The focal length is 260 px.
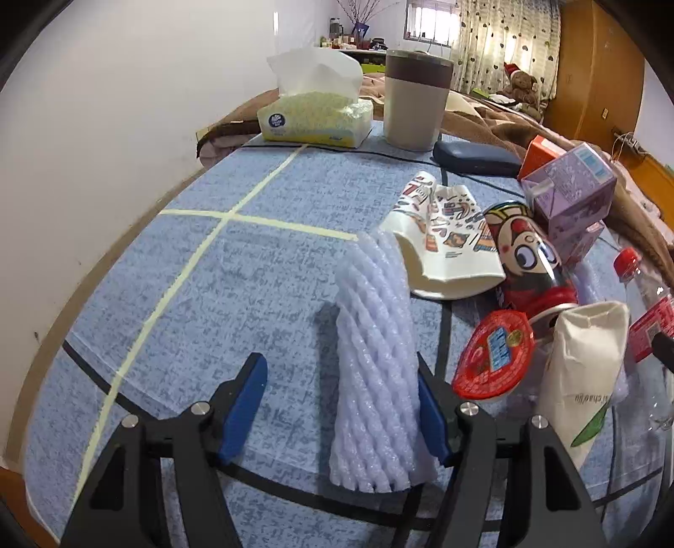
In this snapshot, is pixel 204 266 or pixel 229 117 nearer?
pixel 204 266

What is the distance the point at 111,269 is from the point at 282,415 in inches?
7.30

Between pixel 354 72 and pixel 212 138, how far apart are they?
1.615 ft

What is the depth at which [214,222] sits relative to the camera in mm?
185

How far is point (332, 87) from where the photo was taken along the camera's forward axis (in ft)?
0.821

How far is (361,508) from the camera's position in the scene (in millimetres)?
80

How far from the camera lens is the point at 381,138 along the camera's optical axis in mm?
304

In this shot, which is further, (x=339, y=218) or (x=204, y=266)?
(x=339, y=218)

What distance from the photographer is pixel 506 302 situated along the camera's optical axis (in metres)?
0.119

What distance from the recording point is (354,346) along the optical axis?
0.099 m

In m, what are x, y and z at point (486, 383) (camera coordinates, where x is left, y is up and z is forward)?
(-0.065, -0.040, 0.092)

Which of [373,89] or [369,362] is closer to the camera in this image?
[369,362]

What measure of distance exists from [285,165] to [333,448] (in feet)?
0.832

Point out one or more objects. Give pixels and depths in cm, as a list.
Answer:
- table [169, 304]: 13.9 cm
- foam sleeve [375, 358]: 9.4 cm

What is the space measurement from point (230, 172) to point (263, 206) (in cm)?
9.1

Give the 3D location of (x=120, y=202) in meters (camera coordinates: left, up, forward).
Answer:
(0.878, 0.364, 0.756)

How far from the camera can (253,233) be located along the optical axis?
177 millimetres

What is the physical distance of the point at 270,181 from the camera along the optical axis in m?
0.226
